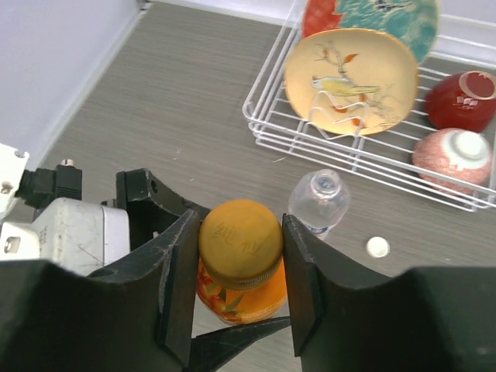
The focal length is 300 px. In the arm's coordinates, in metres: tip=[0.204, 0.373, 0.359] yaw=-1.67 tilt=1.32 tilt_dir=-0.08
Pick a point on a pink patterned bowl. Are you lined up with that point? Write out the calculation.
Pink patterned bowl: at (459, 154)
Where the gripper would land if lowered vertically: (243, 222)
Gap right in the picture ≈ 0.293 m
Gap up in the picture ≈ 0.185 m
Picture right, in the arm's axes = (cos(yaw), sin(yaw)) = (cos(-1.67), sin(-1.67)) = (-0.099, -0.995)
Picture up, in the arm's axes = (-sin(yaw), cos(yaw)) = (0.995, -0.099)
Move = gap right * picture right + gap up * picture up = 0.293 * (-0.099, -0.995) + 0.185 * (0.995, -0.099) = (0.155, -0.310) m
Goal = tip + move = (0.204, 0.373) + (0.155, -0.310) = (0.359, 0.063) m
Length of the move = sqrt(0.155^2 + (-0.310)^2) = 0.347 m
Lined up (within 0.02 m)? 0.347 >= 0.02, so no
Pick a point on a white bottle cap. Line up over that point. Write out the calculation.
White bottle cap: at (377, 246)
Where the gripper would land if lowered vertically: (243, 222)
Gap right in the picture ≈ 0.174 m
Gap up in the picture ≈ 0.068 m (measured in the arm's xy plane; from this camera angle, the point appears below the landing spot)
Picture right, in the arm's axes = (cos(yaw), sin(yaw)) = (cos(-1.67), sin(-1.67)) = (-0.099, -0.995)
Picture up, in the arm's axes = (-sin(yaw), cos(yaw)) = (0.995, -0.099)
Move = gap right * picture right + gap up * picture up = 0.174 * (-0.099, -0.995) + 0.068 * (0.995, -0.099) = (0.050, -0.180) m
Goal = tip + move = (0.204, 0.373) + (0.050, -0.180) = (0.254, 0.193) m
Length of the move = sqrt(0.050^2 + (-0.180)^2) = 0.187 m
Lined up before the move (within 0.02 m)? 0.187 >= 0.02, so no
